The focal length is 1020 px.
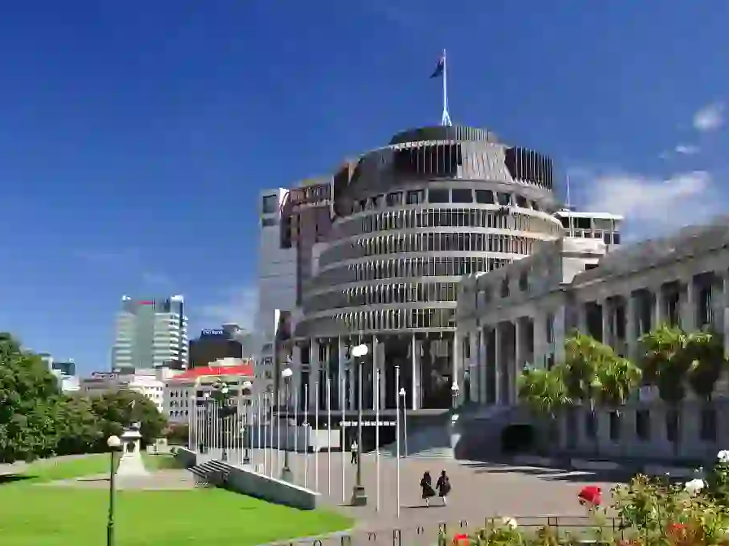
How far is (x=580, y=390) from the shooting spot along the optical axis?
3099 inches

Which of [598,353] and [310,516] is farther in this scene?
[598,353]

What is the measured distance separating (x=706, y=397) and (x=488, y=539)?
2374 inches

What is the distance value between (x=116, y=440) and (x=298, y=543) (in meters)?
7.47

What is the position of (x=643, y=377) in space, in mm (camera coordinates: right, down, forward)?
(20774, 7819, 74754)

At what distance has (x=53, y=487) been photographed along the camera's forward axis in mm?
77493

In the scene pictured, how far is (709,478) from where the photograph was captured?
36.8 metres

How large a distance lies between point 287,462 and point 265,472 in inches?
342

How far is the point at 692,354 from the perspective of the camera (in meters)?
69.2

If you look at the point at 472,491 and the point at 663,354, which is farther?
the point at 663,354

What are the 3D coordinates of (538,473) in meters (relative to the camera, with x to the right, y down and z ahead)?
(12.97, 14.91, 75.14)

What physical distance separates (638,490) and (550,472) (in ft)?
181

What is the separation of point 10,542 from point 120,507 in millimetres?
15618

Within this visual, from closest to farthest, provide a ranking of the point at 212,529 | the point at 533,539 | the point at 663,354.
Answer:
the point at 533,539 → the point at 212,529 → the point at 663,354

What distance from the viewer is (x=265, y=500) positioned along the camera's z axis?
5986 cm

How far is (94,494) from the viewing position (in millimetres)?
69162

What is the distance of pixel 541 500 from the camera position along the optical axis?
51.3m

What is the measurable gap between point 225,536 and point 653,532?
2401 cm

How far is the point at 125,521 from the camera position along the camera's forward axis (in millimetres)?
48932

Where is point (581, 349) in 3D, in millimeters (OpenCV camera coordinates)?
(16951, 5994, 78885)

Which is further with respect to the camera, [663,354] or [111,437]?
[663,354]

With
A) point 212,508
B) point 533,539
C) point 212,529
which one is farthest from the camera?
point 212,508

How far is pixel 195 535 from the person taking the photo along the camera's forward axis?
42237 millimetres
